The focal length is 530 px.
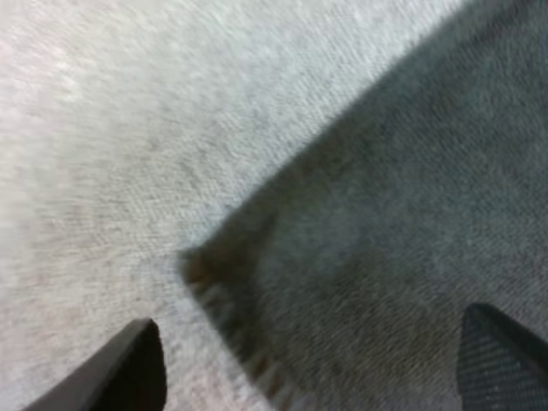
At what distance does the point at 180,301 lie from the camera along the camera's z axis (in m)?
0.175

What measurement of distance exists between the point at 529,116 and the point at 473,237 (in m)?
0.045

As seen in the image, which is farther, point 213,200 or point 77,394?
point 213,200

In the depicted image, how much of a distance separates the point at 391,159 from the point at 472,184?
28 millimetres

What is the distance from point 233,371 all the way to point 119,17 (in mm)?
125

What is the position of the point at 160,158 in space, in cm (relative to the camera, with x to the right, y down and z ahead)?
(-3.8, -1.6, 17.9)

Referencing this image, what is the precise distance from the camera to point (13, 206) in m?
0.179

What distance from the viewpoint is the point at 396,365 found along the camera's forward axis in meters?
0.173

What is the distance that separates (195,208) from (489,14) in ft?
0.392

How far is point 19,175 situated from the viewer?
7.07 inches

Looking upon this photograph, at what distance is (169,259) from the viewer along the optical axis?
17.6cm

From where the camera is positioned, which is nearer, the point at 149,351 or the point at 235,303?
the point at 149,351

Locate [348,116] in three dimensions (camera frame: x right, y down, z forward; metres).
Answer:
(0.025, -0.030, 0.178)

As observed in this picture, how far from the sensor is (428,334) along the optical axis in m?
0.173

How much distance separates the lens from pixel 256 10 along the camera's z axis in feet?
0.600

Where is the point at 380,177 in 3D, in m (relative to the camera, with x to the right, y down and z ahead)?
(0.036, -0.009, 0.177)

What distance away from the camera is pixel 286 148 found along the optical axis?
0.178m

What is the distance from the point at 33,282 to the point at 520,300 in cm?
16.0

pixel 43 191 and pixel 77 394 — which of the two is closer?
pixel 77 394

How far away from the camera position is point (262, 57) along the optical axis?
0.181m

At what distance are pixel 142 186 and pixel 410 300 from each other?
3.80 inches
